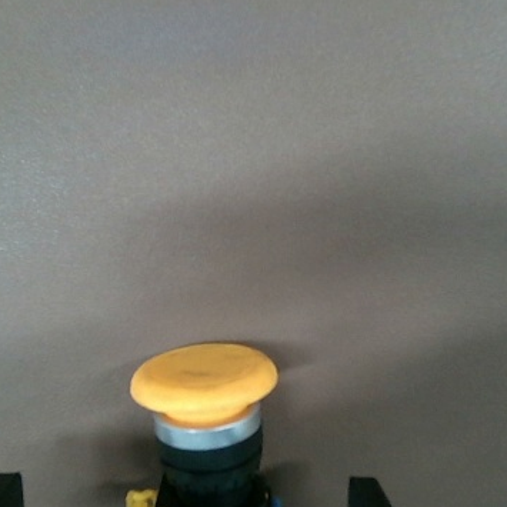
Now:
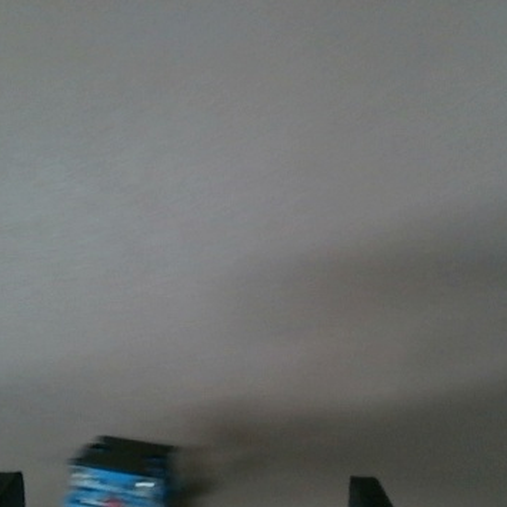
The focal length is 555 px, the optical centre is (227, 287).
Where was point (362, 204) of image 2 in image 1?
[154, 257]
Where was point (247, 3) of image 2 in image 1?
[2, 1]
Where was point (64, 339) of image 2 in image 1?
out of view
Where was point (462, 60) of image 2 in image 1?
[265, 84]
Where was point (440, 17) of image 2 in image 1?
[239, 30]
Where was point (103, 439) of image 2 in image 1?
out of view
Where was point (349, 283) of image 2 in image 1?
[143, 351]
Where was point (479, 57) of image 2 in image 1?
[285, 81]
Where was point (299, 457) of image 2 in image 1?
out of view
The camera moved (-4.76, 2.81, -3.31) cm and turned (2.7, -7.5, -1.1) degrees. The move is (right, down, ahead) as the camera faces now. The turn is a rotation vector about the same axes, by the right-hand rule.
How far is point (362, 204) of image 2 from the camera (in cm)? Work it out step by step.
Match in image 1: (154, 257)
Lens distortion: small
Corrected for the turn = (154, 257) rotated by (-2.7, 7.5, 1.1) degrees = (227, 283)
Shift in x = 227 - 362 = -135 px
Pixels from centre = 227 - 227 = 0 px
Depth = (focal length × move right - pixels from centre × move ahead) / shift = (555 × (-4.76) - 0 × (-3.31)) / (-135) = (-2641.8 - 0) / (-135) = -2641.8 / (-135) = 19.6 cm
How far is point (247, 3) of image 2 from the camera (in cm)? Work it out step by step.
Match in image 1: (2, 1)
Lens distortion: small
Corrected for the turn = (2, 1) rotated by (-2.7, 7.5, 1.1) degrees = (92, 41)
Shift in x = 92 - 247 = -155 px
Pixels from centre = 92 - 227 = -135 px
Depth = (focal length × move right - pixels from centre × move ahead) / shift = (555 × (-4.76) - (-135) × (-3.31)) / (-155) = (-2641.8 - 446.85) / (-155) = -3088.65 / (-155) = 19.9 cm
